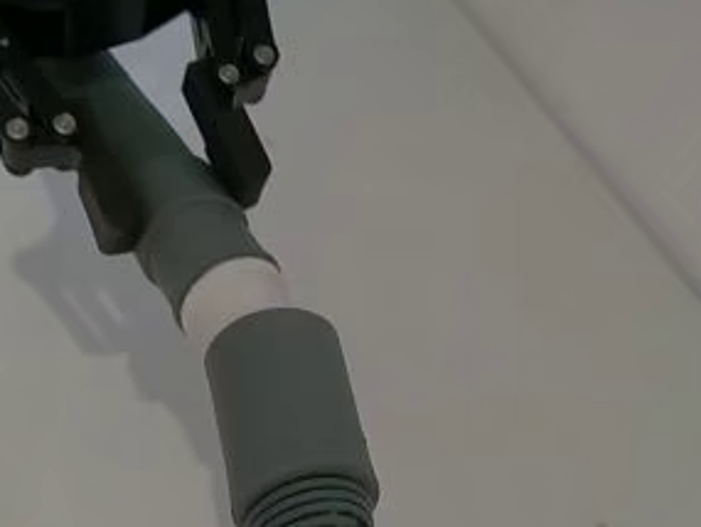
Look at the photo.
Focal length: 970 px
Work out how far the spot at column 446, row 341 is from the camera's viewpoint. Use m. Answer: About 0.434 m from the camera.
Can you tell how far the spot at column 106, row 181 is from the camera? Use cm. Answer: Roughly 20.9 cm from the viewpoint.
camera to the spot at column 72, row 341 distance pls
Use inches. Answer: About 13.7 in from the camera.
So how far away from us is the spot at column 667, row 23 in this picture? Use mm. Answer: The camera is 591 mm from the spot at column 667, row 23.
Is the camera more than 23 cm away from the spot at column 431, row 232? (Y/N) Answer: Y
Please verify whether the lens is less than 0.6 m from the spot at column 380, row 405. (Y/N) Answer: Y
